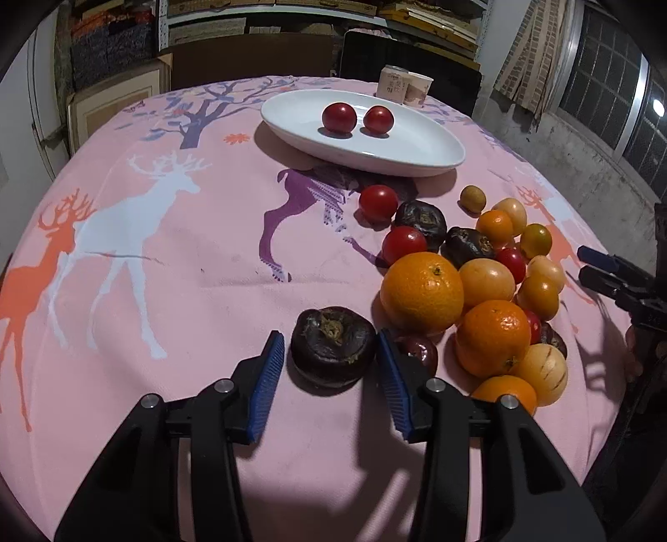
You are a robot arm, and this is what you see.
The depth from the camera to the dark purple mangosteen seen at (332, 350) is 11 centimeters.
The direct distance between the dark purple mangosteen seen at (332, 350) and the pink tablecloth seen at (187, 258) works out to 11 centimeters.
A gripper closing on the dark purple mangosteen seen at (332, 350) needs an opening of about 4 centimeters.
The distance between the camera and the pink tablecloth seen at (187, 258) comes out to 15 centimeters.
